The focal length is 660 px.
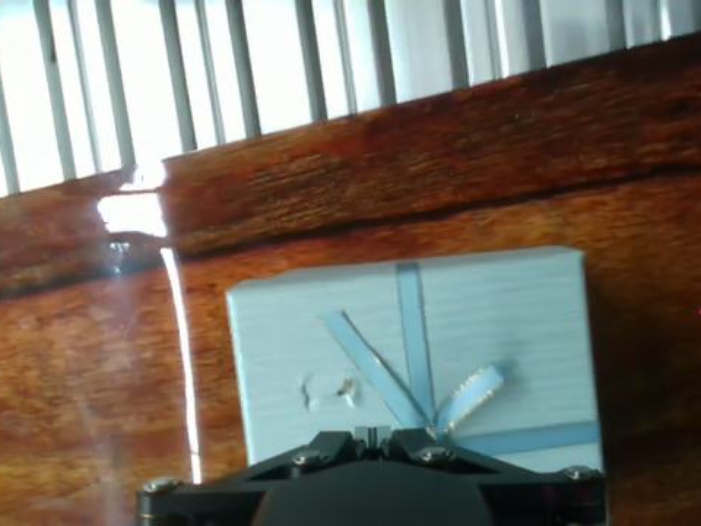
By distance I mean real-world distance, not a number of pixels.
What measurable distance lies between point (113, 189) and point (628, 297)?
299 millimetres

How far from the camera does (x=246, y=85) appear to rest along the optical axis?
1.234 feet

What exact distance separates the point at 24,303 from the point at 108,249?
0.069 metres

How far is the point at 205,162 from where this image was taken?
0.385 m

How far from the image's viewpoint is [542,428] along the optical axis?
273 millimetres

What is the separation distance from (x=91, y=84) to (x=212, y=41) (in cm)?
8.0

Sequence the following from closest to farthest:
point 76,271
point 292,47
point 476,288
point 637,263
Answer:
1. point 476,288
2. point 637,263
3. point 292,47
4. point 76,271

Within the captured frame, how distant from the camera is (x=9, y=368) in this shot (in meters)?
0.432

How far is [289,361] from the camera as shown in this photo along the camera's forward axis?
11.13 inches

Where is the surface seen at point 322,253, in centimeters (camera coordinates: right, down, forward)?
(-1.6, -0.5, 37.5)

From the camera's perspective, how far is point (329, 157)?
367mm

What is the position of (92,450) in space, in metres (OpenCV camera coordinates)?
(-0.161, 0.117, 0.424)

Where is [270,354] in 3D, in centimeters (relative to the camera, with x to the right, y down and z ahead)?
(-3.4, 3.9, 28.3)

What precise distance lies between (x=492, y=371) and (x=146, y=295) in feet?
0.742

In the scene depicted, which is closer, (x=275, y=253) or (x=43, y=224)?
(x=275, y=253)

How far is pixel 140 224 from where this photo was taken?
0.399m

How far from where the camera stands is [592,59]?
32.9 centimetres

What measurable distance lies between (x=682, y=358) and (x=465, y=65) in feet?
0.624

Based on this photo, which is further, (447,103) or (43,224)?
(43,224)

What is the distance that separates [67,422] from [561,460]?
307mm

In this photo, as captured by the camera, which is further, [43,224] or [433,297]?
[43,224]

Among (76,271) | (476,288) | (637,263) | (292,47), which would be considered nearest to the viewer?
(476,288)

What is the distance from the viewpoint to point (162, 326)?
40.3 centimetres
